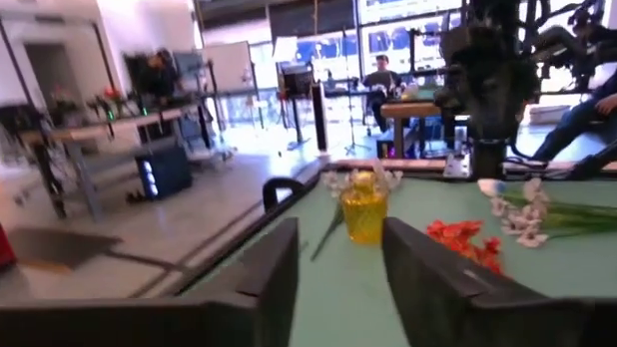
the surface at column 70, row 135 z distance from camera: 105.9 inches
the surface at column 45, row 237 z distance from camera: 108.2 inches
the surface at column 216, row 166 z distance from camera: 172.2 inches
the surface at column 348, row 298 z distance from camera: 15.1 inches
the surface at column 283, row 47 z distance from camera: 188.6 inches
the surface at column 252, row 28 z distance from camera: 197.5 inches
